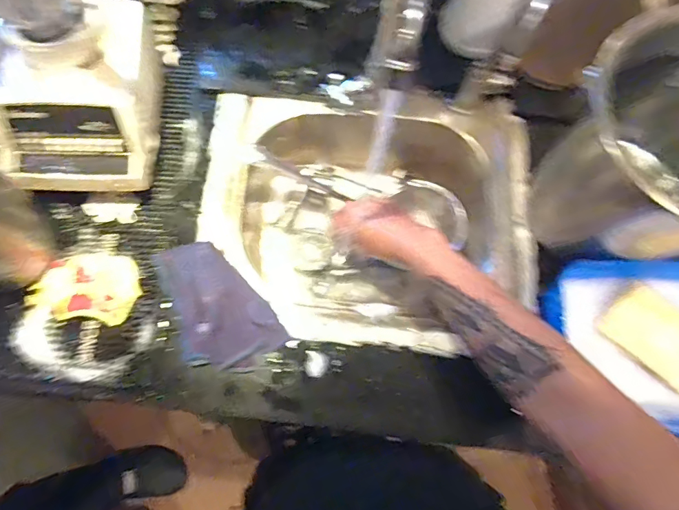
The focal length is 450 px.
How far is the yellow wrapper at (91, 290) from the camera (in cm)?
54.1
